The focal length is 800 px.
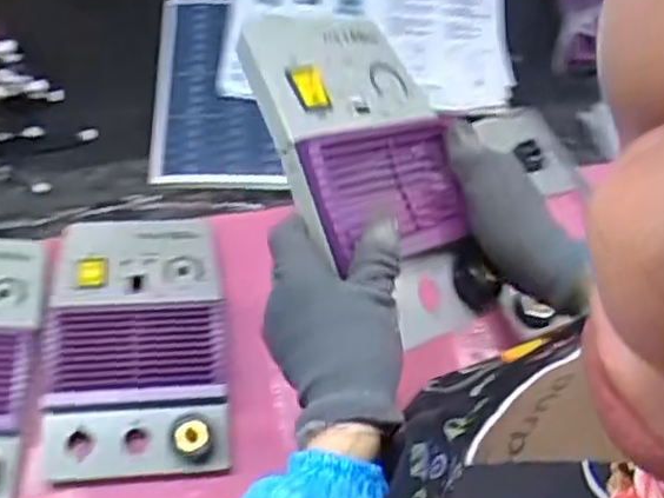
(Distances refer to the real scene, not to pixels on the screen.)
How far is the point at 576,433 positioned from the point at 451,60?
0.689 meters

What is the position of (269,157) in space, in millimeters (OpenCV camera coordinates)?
(-65, -94, 825)

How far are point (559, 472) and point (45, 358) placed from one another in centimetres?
52.7

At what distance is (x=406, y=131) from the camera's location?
0.542 m

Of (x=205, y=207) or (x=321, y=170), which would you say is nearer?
(x=321, y=170)

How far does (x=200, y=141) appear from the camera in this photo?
2.729ft

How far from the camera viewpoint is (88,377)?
0.670 meters

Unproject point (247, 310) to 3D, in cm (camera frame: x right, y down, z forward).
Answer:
(-7.5, 5.4, 71.3)

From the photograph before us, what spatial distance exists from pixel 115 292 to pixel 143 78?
0.358 m

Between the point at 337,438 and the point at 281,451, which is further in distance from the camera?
the point at 281,451

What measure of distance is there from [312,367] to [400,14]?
59.4cm

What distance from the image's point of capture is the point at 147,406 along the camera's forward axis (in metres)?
0.669

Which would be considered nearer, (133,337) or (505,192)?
(505,192)

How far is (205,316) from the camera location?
0.709 m

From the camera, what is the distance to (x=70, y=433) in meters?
0.657

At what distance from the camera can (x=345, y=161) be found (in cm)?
50.1

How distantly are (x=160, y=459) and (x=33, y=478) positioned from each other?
0.103m

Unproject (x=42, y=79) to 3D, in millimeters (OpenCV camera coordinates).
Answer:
(-292, -171, 807)

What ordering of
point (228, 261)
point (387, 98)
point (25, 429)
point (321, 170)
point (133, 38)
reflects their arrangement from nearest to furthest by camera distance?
point (321, 170), point (387, 98), point (25, 429), point (228, 261), point (133, 38)

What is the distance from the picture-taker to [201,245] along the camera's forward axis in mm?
754

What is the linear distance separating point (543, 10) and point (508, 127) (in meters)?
0.171

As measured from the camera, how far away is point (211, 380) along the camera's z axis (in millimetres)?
686

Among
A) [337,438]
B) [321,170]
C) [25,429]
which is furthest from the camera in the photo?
[25,429]
